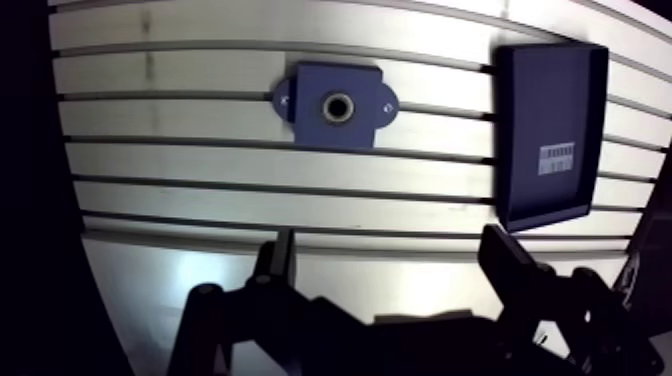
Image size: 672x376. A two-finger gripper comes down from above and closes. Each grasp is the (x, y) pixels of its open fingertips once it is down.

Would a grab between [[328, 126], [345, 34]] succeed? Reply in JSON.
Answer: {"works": false, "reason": "finger_hits_object"}

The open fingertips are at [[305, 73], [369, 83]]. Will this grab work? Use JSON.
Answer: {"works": false, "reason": "too_narrow"}

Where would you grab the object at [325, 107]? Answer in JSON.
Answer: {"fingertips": [[288, 98], [383, 105]]}

